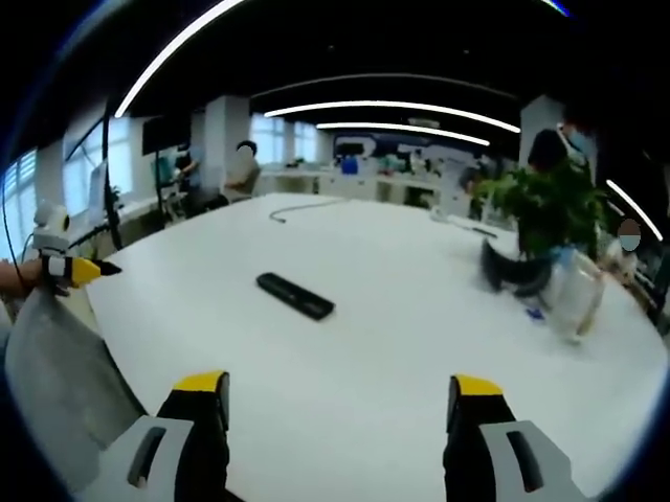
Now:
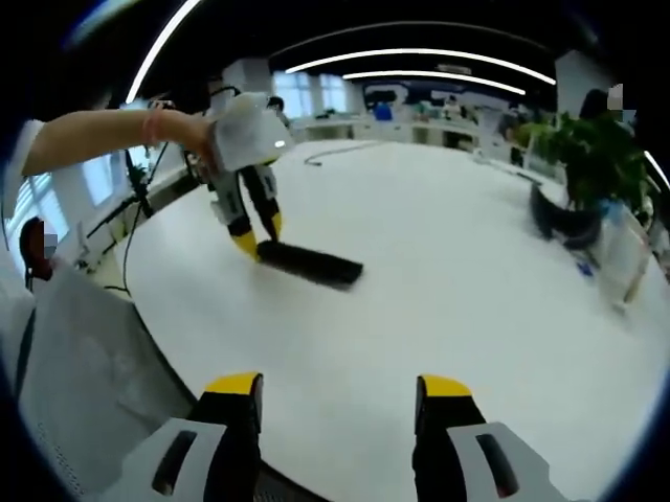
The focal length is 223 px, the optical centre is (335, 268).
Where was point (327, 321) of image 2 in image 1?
[288, 371]
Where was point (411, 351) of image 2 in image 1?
[364, 397]
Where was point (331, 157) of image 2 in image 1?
[295, 213]
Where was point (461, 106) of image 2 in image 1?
[426, 159]
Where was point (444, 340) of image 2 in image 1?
[393, 387]
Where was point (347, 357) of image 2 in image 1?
[307, 402]
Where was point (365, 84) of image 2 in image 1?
[337, 135]
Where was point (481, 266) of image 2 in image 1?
[429, 321]
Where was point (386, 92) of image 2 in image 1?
[355, 145]
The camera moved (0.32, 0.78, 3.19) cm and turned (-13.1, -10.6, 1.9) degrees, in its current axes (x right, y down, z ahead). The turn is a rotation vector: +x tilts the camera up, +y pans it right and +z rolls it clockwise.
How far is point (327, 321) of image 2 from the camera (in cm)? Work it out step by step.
Match in image 1: (288, 371)
Lens distortion: too large to triangulate
Depth ≈ 20.9 cm
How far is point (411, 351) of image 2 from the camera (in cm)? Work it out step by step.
Match in image 1: (364, 397)
Lens distortion: too large to triangulate
Depth ≈ 17.3 cm
